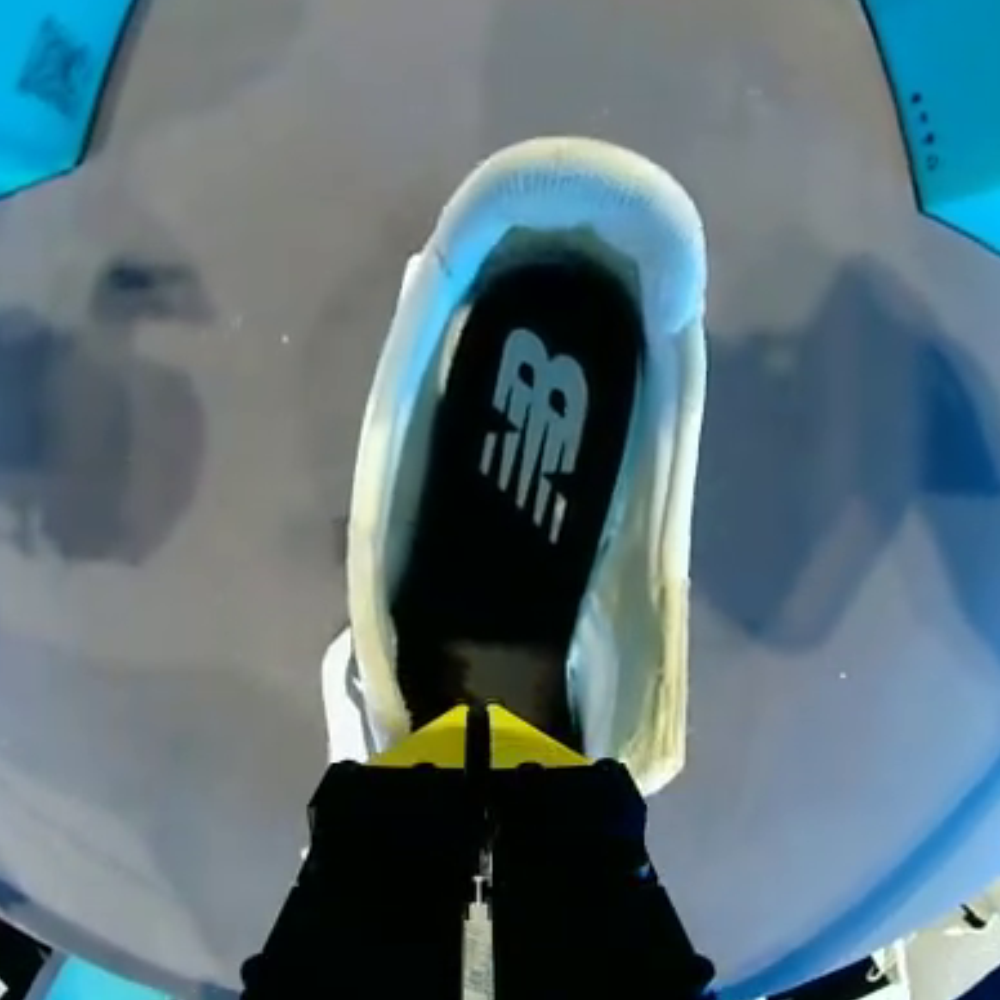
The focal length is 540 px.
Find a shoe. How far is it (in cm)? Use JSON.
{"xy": [532, 416], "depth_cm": 15.3}
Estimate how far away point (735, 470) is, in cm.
20.1
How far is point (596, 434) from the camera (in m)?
0.151
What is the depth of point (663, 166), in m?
0.175
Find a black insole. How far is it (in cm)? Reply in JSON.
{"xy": [550, 354], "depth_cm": 14.5}
